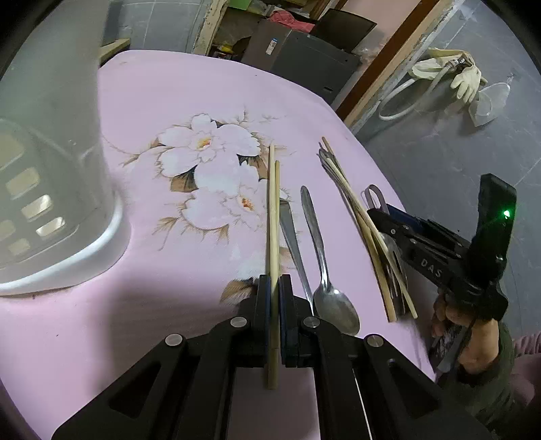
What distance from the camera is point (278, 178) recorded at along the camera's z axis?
18.2cm

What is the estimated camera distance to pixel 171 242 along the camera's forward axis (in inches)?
4.62

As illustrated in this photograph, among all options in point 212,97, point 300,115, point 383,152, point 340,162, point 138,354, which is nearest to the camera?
point 138,354

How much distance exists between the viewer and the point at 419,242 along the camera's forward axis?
0.468ft

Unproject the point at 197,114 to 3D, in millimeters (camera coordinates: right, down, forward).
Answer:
(-78, -121, 187)

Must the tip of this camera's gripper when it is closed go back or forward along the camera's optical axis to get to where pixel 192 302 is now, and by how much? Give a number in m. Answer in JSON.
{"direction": "back", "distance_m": 0.025}

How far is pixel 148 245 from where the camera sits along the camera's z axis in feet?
0.36

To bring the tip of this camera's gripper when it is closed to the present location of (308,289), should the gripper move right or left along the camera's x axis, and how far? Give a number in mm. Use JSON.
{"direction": "right", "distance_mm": 27}

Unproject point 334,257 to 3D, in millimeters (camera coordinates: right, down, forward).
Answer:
(53, 25, 169)

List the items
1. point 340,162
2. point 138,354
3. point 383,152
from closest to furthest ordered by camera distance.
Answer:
point 138,354, point 340,162, point 383,152

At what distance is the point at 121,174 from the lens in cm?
12.3

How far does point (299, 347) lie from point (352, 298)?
0.344 ft

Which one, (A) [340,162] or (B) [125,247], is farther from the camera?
(A) [340,162]

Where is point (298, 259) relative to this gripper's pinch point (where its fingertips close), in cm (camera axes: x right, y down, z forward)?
(2.0, -1.2, 2.2)

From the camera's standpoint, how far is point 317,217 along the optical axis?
18.5cm

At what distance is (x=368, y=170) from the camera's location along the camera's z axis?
0.28m

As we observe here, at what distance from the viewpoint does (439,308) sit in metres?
0.15

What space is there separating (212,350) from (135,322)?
0.197 ft

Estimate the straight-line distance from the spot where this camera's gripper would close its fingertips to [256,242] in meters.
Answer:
0.03

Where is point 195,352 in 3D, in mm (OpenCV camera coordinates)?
(-28, 46, 63)

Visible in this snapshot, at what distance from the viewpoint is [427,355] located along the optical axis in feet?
0.52

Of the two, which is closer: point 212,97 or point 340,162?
point 212,97

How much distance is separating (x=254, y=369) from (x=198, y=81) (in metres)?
0.33

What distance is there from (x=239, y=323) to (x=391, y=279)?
0.16 m

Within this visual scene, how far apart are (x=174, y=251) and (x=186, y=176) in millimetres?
61

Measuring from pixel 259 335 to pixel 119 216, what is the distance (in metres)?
0.10
